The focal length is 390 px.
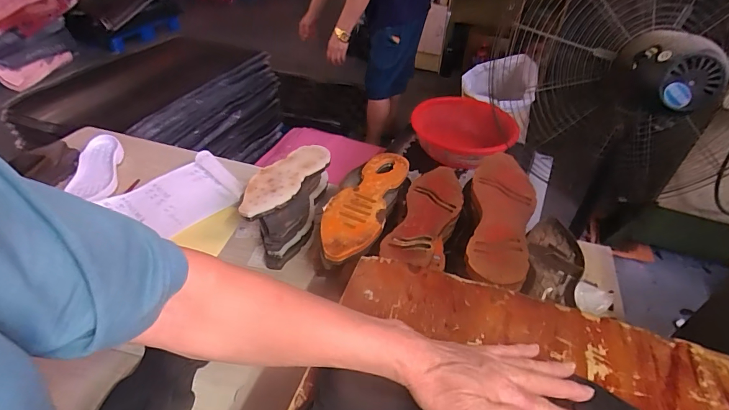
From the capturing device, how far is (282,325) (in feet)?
1.114

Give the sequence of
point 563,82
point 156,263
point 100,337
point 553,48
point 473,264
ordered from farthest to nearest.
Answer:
1. point 553,48
2. point 563,82
3. point 473,264
4. point 156,263
5. point 100,337

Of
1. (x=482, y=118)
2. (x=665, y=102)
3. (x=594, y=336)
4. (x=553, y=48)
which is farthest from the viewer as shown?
(x=553, y=48)

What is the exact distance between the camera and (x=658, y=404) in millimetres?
379

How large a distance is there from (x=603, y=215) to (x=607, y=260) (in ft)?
4.786

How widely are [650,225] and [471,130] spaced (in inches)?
35.60

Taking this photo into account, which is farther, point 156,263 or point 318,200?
point 318,200

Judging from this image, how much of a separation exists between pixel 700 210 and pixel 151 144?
2.018 m

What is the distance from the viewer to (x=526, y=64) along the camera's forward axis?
1982mm

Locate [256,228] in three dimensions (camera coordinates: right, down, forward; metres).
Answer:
(-0.226, 0.049, 0.814)

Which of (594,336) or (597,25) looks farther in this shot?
(597,25)

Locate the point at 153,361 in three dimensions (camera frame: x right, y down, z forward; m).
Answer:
(-0.289, 0.214, 0.533)

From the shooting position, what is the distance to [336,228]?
25.05 inches

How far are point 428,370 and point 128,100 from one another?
183.6cm

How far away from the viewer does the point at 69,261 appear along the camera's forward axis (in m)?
0.240

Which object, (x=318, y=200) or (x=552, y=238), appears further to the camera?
(x=318, y=200)

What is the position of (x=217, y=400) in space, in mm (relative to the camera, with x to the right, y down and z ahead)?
(-214, 284, 566)

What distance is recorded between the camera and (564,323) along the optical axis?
0.441 metres

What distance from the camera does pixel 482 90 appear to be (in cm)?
199.7

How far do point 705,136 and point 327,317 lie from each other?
158.3 centimetres

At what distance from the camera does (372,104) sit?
2.092m

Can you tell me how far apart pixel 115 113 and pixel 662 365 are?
1925 millimetres

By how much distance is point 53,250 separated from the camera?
23.5cm
